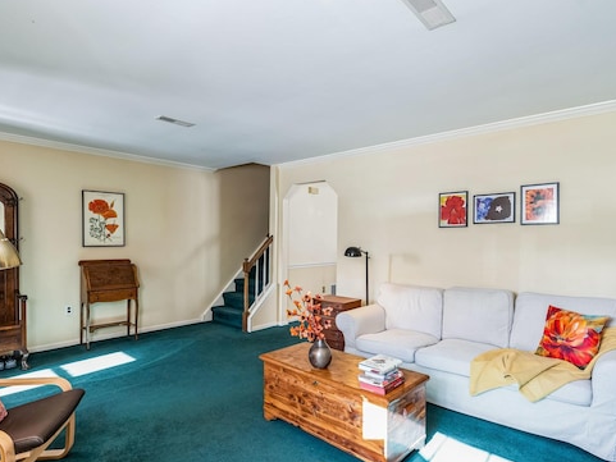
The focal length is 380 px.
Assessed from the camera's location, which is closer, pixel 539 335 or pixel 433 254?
pixel 539 335

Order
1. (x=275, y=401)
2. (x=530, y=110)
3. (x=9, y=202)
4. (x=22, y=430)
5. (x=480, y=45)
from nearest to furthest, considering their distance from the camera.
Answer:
(x=22, y=430) < (x=480, y=45) < (x=275, y=401) < (x=530, y=110) < (x=9, y=202)

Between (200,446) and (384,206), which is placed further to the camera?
(384,206)

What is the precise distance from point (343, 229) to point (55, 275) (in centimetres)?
372

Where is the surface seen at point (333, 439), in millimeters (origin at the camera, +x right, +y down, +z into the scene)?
(163, 1358, 2437)

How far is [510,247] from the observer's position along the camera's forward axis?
380cm

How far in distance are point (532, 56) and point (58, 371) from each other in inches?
196

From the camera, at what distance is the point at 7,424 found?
2.01 meters

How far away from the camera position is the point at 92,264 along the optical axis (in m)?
4.87

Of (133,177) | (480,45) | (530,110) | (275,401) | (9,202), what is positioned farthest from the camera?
(133,177)

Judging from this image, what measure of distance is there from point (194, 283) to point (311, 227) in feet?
7.65

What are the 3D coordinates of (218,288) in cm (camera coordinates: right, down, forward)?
(-156, 100, 651)

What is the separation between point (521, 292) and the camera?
3.68 m

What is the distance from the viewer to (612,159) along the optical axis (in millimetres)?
3327

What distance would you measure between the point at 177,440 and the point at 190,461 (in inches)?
11.2

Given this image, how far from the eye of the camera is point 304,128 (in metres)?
4.01

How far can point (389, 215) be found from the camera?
15.3 feet

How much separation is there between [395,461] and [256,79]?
268 cm

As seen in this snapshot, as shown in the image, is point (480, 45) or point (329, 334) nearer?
point (480, 45)

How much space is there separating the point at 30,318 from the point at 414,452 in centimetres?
452

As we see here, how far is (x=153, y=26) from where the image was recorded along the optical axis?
2.07 metres

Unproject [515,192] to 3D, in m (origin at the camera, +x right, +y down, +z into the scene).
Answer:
(2.00, -0.37, 3.79)

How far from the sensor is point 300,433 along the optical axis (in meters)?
2.72
